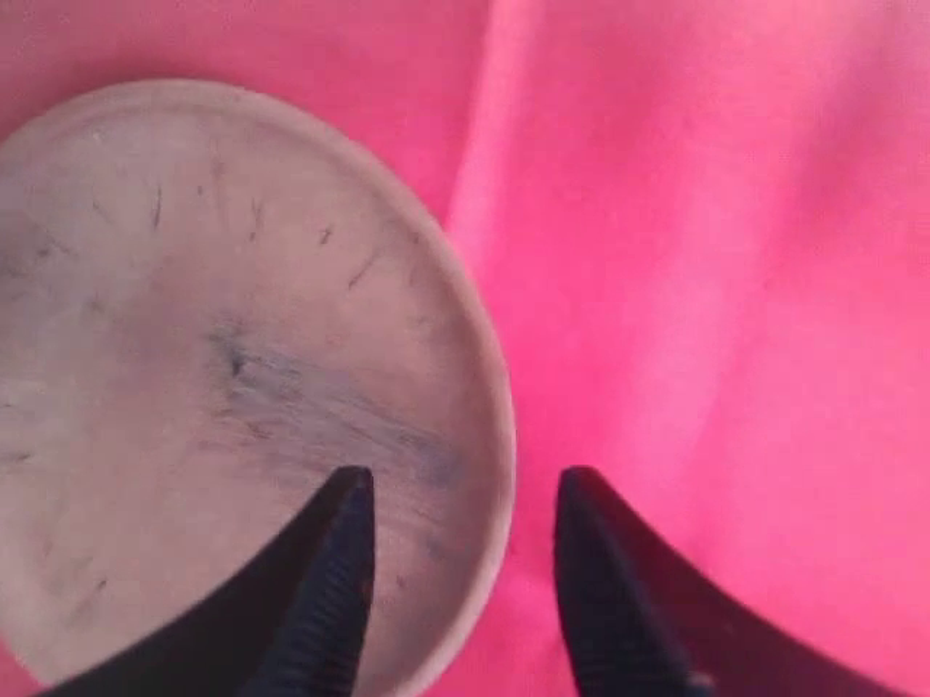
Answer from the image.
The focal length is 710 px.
The up/down move of the end effector in its own frame that lines it up with the round brown plate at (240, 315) is 2 centimeters up.
In the pointing direction, the distance still to close between the jaws and the round brown plate is 5 centimeters.
The lateral move that lines the hand up with the round brown plate is 5 centimeters left.
